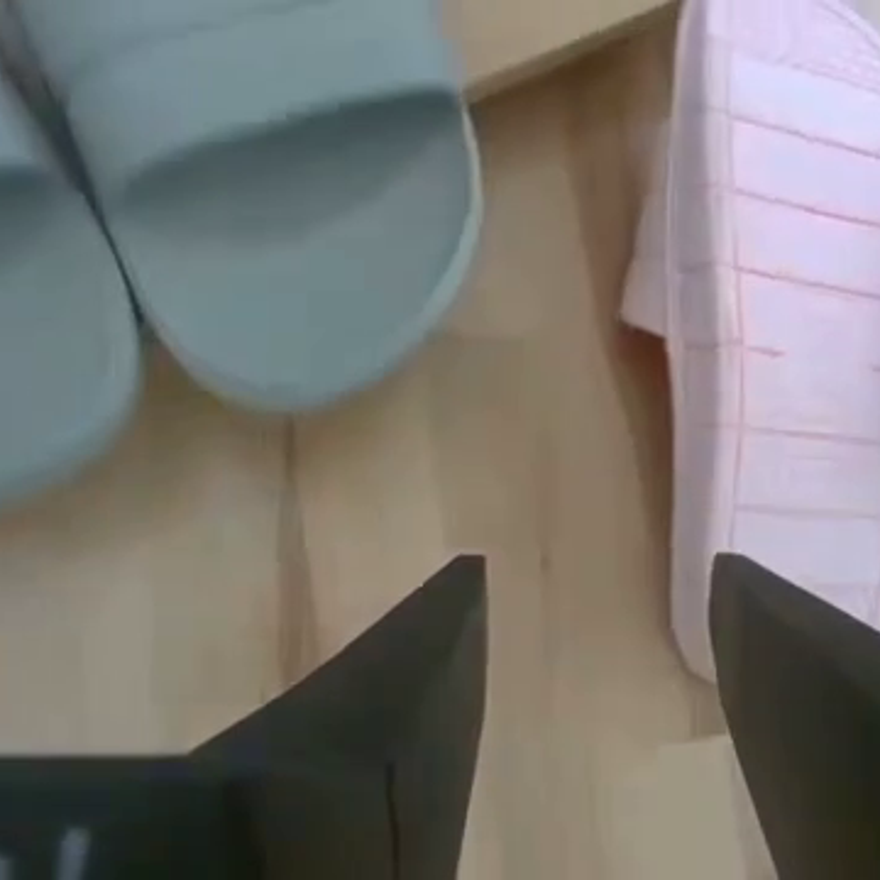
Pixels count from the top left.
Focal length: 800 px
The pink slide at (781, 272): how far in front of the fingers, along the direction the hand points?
16.9 cm
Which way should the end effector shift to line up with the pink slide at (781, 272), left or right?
right
